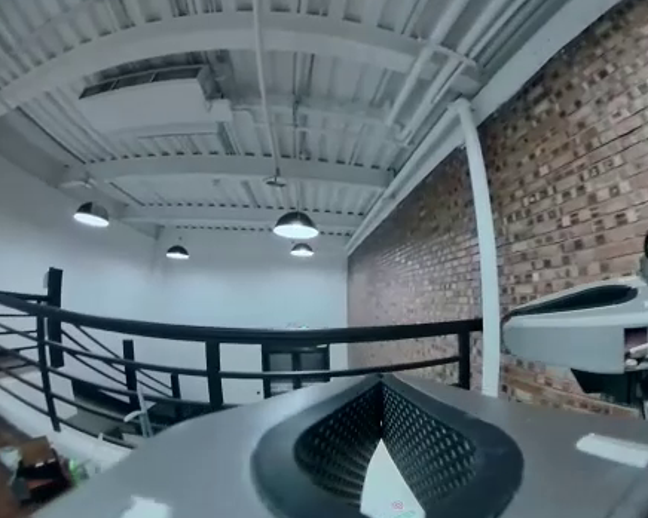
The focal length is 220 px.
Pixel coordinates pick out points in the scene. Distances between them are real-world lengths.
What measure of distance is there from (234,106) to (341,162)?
1661 millimetres

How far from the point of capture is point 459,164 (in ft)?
4.97

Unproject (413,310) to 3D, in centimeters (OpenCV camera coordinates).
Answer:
(95.1, 56.7, 223.6)

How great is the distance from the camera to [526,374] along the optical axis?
2.584ft

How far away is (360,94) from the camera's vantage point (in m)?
1.86

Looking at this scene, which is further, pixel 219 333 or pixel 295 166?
pixel 295 166

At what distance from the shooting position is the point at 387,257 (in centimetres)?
319.9

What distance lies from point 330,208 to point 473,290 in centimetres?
388.7

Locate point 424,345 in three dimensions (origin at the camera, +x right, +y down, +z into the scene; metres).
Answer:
(0.961, 0.864, 1.966)

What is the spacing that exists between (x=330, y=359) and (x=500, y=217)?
6.42m

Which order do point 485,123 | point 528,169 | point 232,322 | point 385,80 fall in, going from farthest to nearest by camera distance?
point 232,322 > point 385,80 > point 485,123 > point 528,169

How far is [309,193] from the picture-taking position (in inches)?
165.17

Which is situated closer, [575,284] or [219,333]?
[575,284]

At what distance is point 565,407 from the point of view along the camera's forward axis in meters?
0.53

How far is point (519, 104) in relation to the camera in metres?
0.86

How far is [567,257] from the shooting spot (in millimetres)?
638

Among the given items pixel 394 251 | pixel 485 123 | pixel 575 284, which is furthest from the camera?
pixel 394 251

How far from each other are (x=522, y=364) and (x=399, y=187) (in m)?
2.41

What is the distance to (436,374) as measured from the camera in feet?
5.42

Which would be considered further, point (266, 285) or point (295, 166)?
point (266, 285)

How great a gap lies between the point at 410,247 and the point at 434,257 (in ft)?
1.80

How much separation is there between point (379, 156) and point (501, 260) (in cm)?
227.4

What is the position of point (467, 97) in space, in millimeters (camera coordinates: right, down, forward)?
(1056, -1329, 1323)
